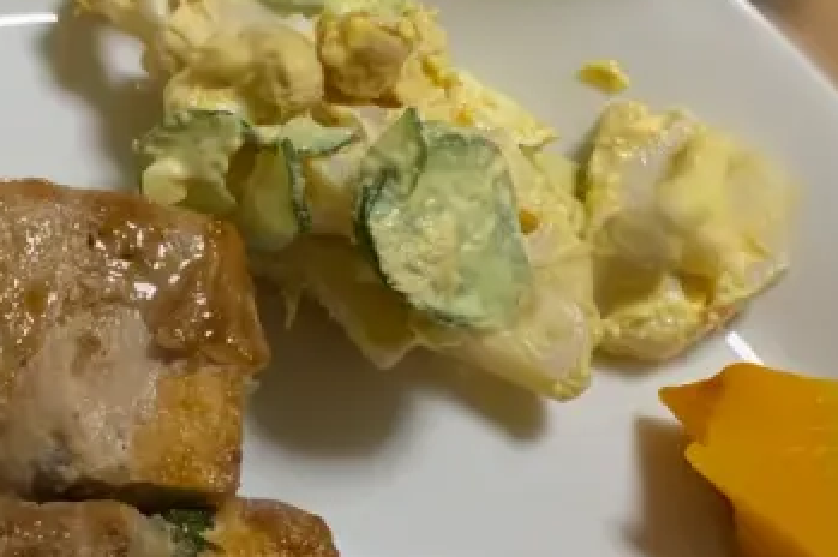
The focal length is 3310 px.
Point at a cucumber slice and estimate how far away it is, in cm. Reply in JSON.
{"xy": [445, 226], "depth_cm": 41.2}
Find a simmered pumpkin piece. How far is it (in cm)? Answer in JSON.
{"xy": [793, 488], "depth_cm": 41.3}
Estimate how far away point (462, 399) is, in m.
0.42
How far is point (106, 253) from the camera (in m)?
0.41
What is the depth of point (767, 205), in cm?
43.7
